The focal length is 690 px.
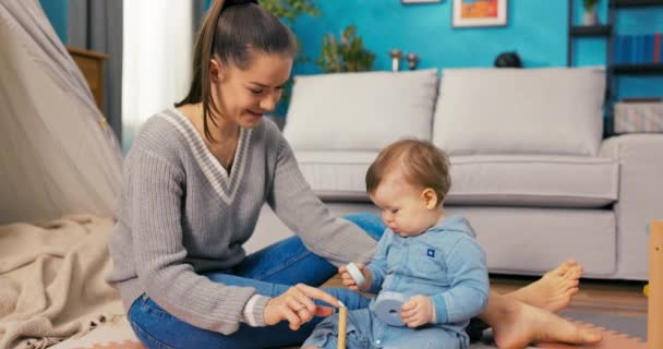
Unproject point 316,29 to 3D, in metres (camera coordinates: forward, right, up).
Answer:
(4.63, -0.10, 0.97)

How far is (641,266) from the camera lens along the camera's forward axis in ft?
7.04

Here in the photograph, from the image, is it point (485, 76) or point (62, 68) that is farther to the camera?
point (485, 76)

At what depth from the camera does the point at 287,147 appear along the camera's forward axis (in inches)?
58.2

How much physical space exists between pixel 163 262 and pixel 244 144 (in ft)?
1.06

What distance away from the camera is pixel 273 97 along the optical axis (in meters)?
1.19

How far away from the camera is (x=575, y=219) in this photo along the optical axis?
2.19 m

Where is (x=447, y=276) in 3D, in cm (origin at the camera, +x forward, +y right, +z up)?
(120, 20, -18)

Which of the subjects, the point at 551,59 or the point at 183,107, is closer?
the point at 183,107

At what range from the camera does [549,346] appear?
1456 millimetres

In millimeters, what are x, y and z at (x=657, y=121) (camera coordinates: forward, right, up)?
(2848, 1344, 218)

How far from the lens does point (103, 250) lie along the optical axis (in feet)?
6.43

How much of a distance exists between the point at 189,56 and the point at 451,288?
315 centimetres

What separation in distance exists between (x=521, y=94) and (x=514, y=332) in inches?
56.9

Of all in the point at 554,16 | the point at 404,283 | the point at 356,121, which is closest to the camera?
the point at 404,283

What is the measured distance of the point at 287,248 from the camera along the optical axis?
4.91 ft

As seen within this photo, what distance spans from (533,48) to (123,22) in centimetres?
245

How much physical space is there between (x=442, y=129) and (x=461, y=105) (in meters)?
0.12

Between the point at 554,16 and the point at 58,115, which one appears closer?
the point at 58,115

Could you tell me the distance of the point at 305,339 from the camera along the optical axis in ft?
4.54

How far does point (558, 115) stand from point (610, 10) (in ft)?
6.27

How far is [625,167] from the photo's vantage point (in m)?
2.15

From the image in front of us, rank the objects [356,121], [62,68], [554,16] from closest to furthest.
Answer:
1. [62,68]
2. [356,121]
3. [554,16]
